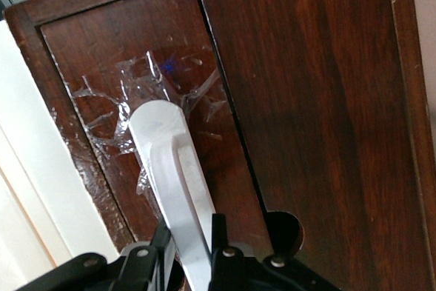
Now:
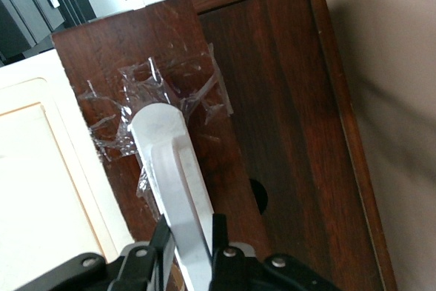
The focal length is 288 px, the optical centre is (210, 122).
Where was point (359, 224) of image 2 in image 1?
[419, 262]
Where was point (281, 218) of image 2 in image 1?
[320, 260]
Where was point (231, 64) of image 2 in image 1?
[260, 51]
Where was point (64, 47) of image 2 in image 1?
moved
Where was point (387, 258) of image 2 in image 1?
out of view
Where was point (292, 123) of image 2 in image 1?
[342, 136]
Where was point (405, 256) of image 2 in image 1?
out of view
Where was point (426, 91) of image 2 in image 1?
out of view
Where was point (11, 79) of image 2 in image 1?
out of view
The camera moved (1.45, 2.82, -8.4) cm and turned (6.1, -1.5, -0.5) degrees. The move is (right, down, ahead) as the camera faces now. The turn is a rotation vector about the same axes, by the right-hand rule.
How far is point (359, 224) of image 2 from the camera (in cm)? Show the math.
Match in image 1: (419, 262)
Lens distortion: small
Corrected for the turn = (419, 262) rotated by (-6.1, 1.5, 0.5) degrees = (443, 308)
Parallax in x = 443 - 359 = 84 px
Pixels from centre = 443 - 210 = 233 px
Depth = (focal length * move right - pixels from centre * move ahead) / parallax = (288 * 1.45 - 233 * (-8.4)) / 84 = (417.6 - (-1957.2)) / 84 = 2374.8 / 84 = 28.3 cm
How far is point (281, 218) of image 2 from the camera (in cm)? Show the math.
Match in image 1: (320, 260)
Lens distortion: small
Corrected for the turn = (320, 260) rotated by (-6.1, 1.5, 0.5) degrees = (334, 303)
Parallax in y = 303 - 218 = 85 px
Pixels from centre = 303 - 122 = 181 px
Depth = (focal length * move down - pixels from centre * move ahead) / parallax = (288 * 2.82 - 181 * (-8.4)) / 85 = (812.16 - (-1520.4)) / 85 = 2332.56 / 85 = 27.4 cm
